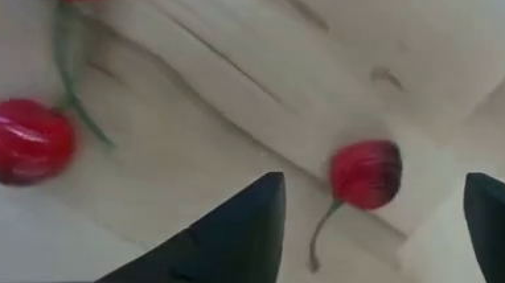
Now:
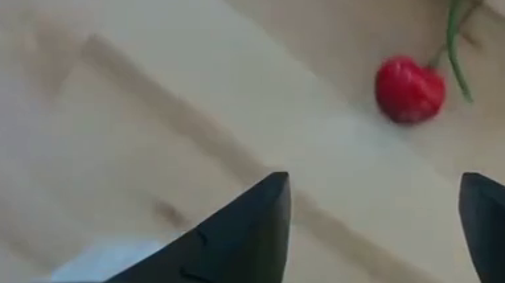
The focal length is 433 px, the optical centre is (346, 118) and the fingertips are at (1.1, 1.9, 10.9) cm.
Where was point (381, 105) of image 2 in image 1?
out of view
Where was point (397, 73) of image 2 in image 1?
[4, 120]
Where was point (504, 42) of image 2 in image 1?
[150, 74]
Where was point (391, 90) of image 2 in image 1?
out of view
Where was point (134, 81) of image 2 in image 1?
out of view
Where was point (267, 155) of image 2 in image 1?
out of view
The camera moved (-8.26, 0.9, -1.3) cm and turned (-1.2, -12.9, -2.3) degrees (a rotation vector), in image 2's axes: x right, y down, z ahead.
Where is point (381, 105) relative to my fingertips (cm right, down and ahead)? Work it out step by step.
Same point in image 1: out of view, so can't triangulate
Depth by eye ≈ 14.7 cm
Right of the camera = (x − centre x) × depth ÷ focal length = (381 − 346) × 14.7 ÷ 433 = 1.2 cm
Down from the camera = (y − centre y) × depth ÷ focal length = (105 − 118) × 14.7 ÷ 433 = -0.4 cm
From the fingertips = (right, down, depth) − fingertips = (1.2, -0.4, 14.7) − (1.1, 1.9, 10.9) = (0.1, -2.3, 3.8) cm
Between the fingers? no
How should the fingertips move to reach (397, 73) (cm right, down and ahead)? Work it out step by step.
Same point in image 1: (4, 120)
Lens distortion: small
With the camera's turn undone = (4, 120) rotated by (1.2, 12.9, 2.3) degrees = (141, 101)
Disparity in x = 141 − 397 = -256 px
Pixels from centre = 141 − 346 = -205 px
Depth = (focal length × move right − pixels from centre × move ahead) ÷ disparity = (433 × (-8.26) − (-205) × (-1.3)) ÷ (-256) = (-3576.58 − 266.5) ÷ (-256) = -3843.08 ÷ (-256) = 15.0 cm
Right of the camera = (x − centre x) × depth ÷ focal length = (397 − 346) × 15.0 ÷ 433 = 1.8 cm
Down from the camera = (y − centre y) × depth ÷ focal length = (73 − 118) × 15.0 ÷ 433 = -1.6 cm
From the fingertips = (right, down, depth) − fingertips = (1.8, -1.6, 15.0) − (1.1, 1.9, 10.9) = (0.7, -3.5, 4.1) cm
Between the fingers? no
